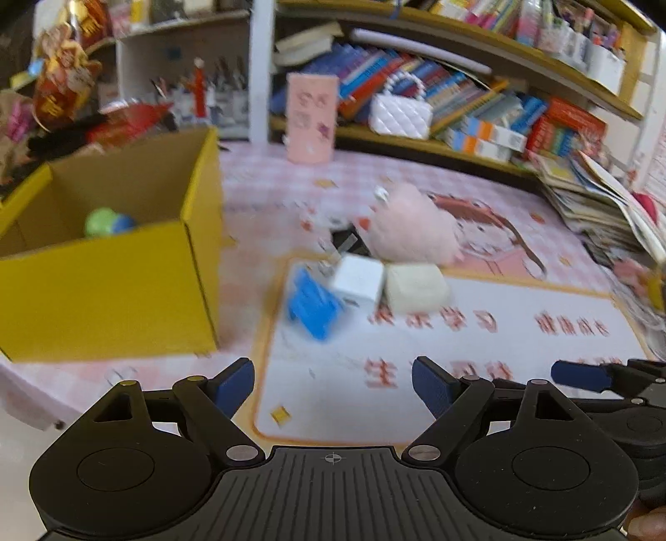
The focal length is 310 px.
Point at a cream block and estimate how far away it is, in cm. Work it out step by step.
Location: (414, 289)
Edge pixels: (416, 263), (418, 314)
Apparent size = sqrt((418 - 416)^2 + (314 - 263)^2) = 51 px
Real size ≈ 4.8 cm
Depth = focal length * real size / apparent size = 310 * 4.8 / 51 = 29.2 cm
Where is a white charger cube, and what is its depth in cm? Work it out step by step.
Location: (358, 281)
Edge pixels: (334, 270), (382, 290)
Apparent size = sqrt((382 - 334)^2 + (290 - 270)^2) = 52 px
Real size ≈ 4.7 cm
Depth = focal length * real size / apparent size = 310 * 4.7 / 52 = 28.0 cm
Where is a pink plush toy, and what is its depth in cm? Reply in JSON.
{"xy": [412, 231], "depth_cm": 29.4}
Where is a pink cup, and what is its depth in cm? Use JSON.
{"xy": [312, 119], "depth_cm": 46.3}
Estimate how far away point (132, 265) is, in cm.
15.6
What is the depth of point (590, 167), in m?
0.446
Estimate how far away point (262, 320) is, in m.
0.260
